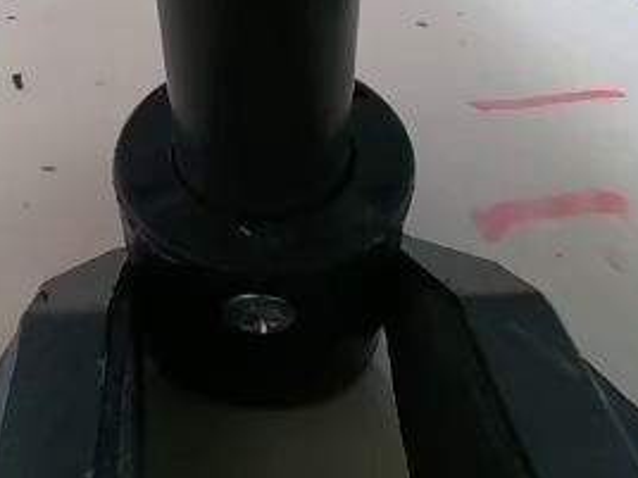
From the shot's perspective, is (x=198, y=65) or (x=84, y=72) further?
(x=84, y=72)

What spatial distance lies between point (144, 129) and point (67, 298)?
0.02m

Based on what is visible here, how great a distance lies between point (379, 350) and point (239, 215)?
0.03m

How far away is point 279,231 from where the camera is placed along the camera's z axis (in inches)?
3.26

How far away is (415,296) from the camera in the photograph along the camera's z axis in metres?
0.09

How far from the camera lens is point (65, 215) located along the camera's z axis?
11.5 cm

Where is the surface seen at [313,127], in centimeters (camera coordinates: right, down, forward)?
(-0.1, -0.9, 7.9)

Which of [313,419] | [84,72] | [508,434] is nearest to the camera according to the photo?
[508,434]

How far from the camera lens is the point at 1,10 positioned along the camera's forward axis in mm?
140

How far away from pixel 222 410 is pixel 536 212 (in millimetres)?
53

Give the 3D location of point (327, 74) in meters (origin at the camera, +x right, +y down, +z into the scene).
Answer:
(0.001, -0.013, 0.076)

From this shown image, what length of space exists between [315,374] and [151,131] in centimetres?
2.9

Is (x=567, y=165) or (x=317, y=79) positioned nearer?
(x=317, y=79)

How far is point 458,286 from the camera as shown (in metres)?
0.08

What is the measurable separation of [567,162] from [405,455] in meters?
0.06

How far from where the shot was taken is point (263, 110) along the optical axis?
0.08 m

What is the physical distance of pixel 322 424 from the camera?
0.10 meters

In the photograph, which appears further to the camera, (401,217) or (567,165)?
(567,165)

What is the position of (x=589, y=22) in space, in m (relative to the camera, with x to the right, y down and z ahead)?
(0.044, -0.036, 0.162)

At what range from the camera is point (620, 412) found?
0.231ft

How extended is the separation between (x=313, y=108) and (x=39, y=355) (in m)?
0.03

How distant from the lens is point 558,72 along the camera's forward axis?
0.497 ft

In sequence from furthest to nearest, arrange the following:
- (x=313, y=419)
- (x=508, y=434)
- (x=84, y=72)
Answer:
(x=84, y=72) > (x=313, y=419) > (x=508, y=434)
